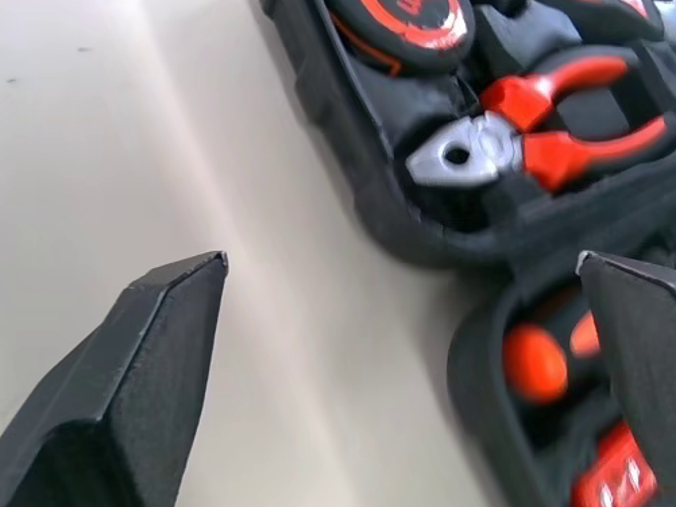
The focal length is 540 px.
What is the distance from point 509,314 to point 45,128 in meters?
0.142

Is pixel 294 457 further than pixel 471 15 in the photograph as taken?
No

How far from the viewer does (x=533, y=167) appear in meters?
0.167

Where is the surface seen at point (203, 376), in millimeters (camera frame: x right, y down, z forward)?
(-23, 21, 91)

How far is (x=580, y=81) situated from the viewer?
193mm

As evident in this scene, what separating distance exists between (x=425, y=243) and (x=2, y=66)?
129mm

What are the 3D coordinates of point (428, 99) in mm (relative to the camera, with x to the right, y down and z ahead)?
(29, -50, 168)

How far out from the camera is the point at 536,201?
161 mm

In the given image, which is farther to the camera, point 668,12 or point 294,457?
point 668,12

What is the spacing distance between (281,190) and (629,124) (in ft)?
0.462

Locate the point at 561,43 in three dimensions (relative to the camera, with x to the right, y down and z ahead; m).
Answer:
(0.085, -0.080, 0.196)

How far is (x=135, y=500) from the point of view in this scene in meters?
0.066

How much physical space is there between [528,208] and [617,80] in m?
0.090

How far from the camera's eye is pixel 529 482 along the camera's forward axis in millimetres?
140

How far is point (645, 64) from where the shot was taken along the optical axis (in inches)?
8.10

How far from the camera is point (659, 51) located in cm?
20.9

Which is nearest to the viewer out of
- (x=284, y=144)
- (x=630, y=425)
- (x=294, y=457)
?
(x=630, y=425)

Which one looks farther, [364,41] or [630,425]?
[364,41]

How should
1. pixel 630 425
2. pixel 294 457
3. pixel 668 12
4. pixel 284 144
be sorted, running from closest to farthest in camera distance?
pixel 630 425, pixel 294 457, pixel 284 144, pixel 668 12

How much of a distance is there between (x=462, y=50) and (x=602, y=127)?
6.6cm

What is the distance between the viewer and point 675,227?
18.9 cm

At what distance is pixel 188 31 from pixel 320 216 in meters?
0.075

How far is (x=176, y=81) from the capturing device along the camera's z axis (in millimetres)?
167
